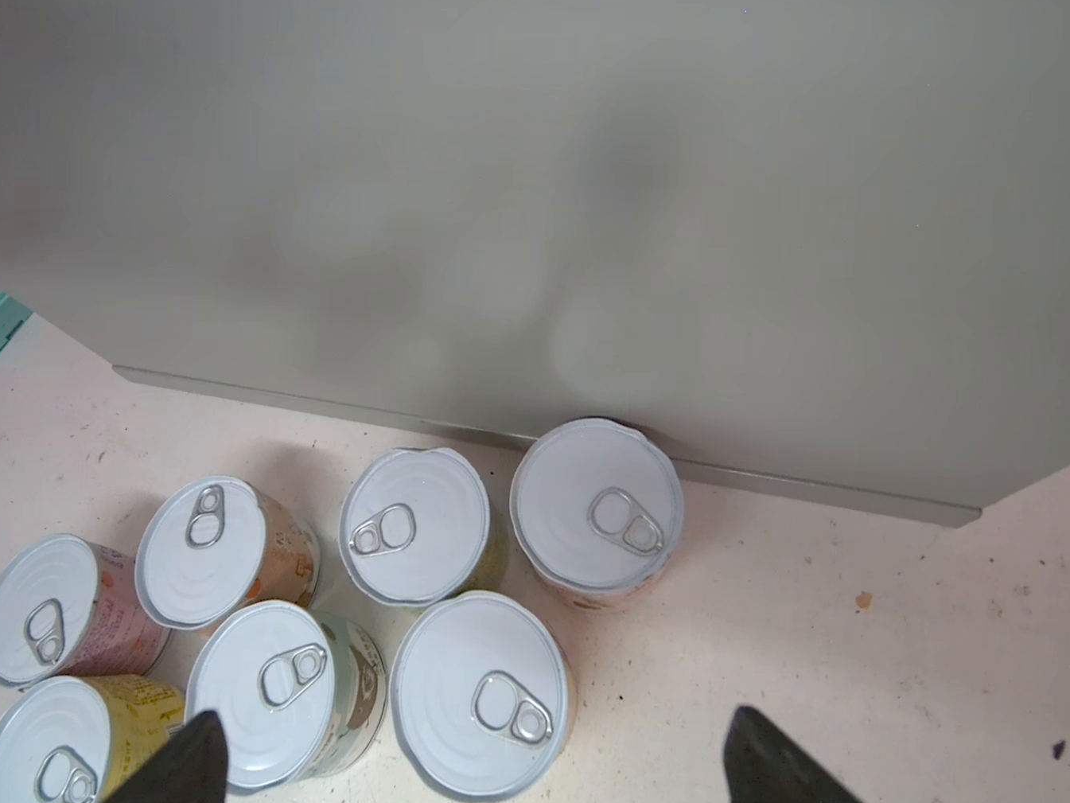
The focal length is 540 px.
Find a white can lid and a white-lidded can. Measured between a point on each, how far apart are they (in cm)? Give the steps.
White can lid: at (479, 671), depth ≈ 22.2 cm
White-lidded can: at (596, 496), depth ≈ 23.9 cm
Gap in the image plane ≈ 8.4 cm
Depth gap = 23.9 - 22.2 = 1.7 cm
Total distance = √(gap in the image plane² + depth gap²) = √(8.4² + 1.7²) = 8.6 cm
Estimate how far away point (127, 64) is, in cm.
14.8
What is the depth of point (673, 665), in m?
0.259
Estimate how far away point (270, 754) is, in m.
0.229
